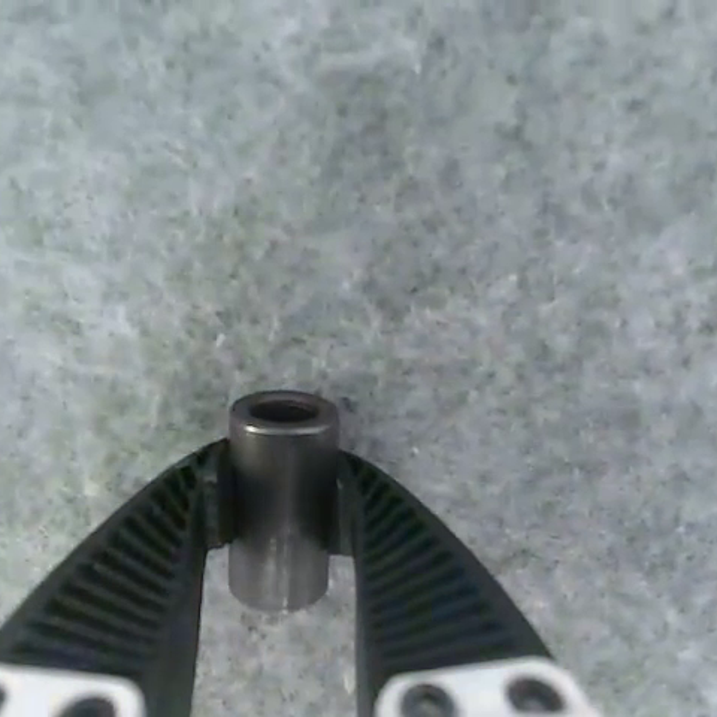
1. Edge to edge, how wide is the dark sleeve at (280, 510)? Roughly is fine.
18 mm
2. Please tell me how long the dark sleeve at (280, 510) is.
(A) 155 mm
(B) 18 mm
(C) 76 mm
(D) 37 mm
(D) 37 mm
